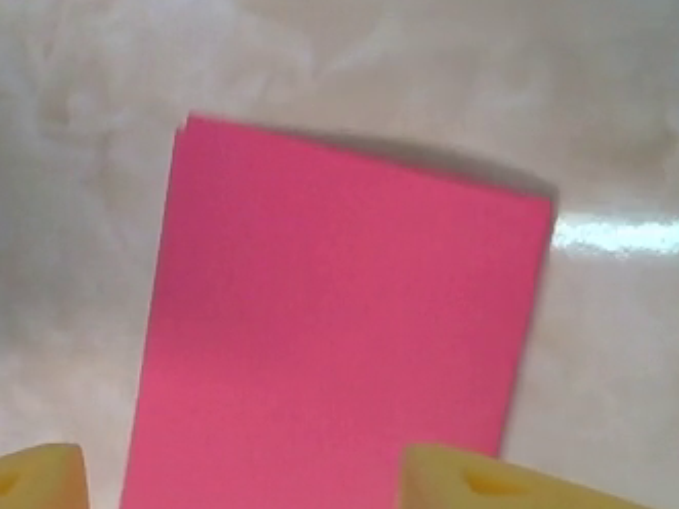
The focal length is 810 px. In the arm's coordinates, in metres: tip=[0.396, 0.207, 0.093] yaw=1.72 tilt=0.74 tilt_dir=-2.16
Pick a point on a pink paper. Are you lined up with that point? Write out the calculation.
Pink paper: pixel (345, 296)
Going straight down, the gripper lands at: (480, 356)
Error right in the image ≈ -0.031 m
Error up in the image ≈ 0.011 m
Image right, in the arm's axes = (cos(yaw), sin(yaw)) = (cos(1.72), sin(1.72)) = (-0.149, 0.989)
Image up, in the arm's axes = (-sin(yaw), cos(yaw)) = (-0.989, -0.149)
Move = error right · image right + error up · image up = -0.031 · (-0.149, 0.989) + 0.011 · (-0.989, -0.149) = (-0.006, -0.032) m
Target = tip + move = (0.396, 0.207) + (-0.006, -0.032) = (0.390, 0.175) m
Length of the move = √((-0.006)² + (-0.032)²) = 0.033 m
Lined up (within 0.02 m)? 0.033 ≥ 0.02, so no
